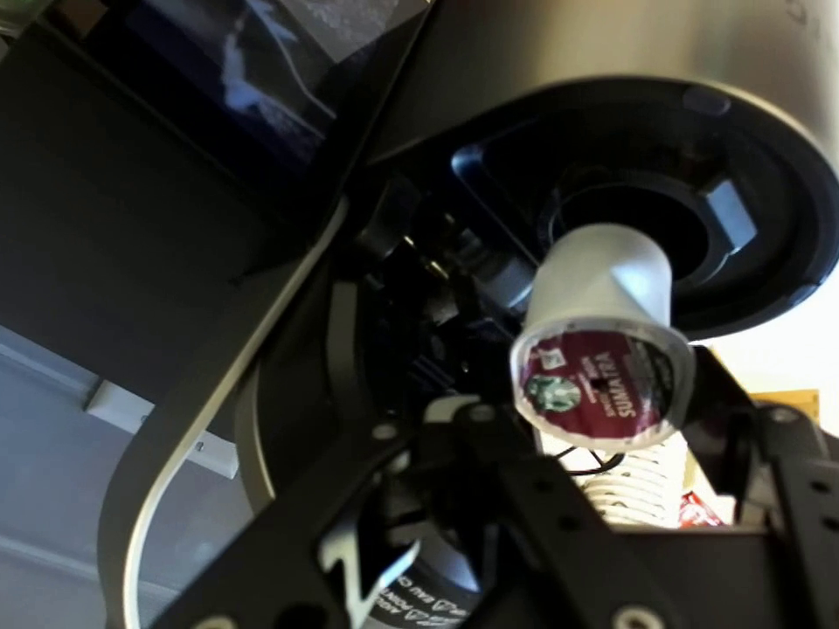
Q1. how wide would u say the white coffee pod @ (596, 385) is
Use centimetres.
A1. 4.3 cm

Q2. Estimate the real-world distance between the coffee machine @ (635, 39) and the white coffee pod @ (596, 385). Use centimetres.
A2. 8.5 cm

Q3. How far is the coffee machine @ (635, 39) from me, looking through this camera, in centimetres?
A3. 15.5 cm

